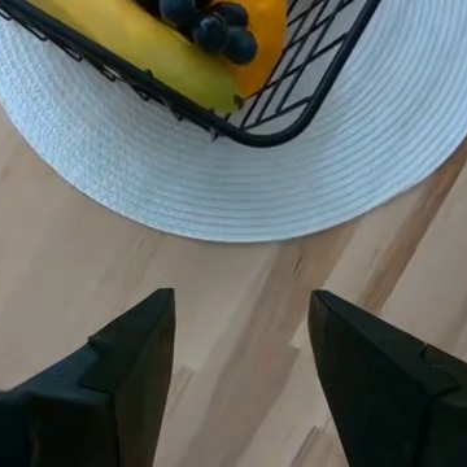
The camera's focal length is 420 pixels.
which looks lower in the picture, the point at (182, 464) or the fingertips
The point at (182, 464) is lower in the picture.

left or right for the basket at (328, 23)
Right!

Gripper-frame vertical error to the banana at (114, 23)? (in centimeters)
Shift 8.3 cm up.

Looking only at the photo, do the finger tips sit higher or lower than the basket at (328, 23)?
In the photo, the finger tips appear lower than the basket at (328, 23).

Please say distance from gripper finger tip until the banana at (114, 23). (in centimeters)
That's about 16.4 cm.

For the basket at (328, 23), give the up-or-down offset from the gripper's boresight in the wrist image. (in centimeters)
Jog 9.4 cm up.

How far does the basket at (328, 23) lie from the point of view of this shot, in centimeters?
Its depth is about 27.6 cm.

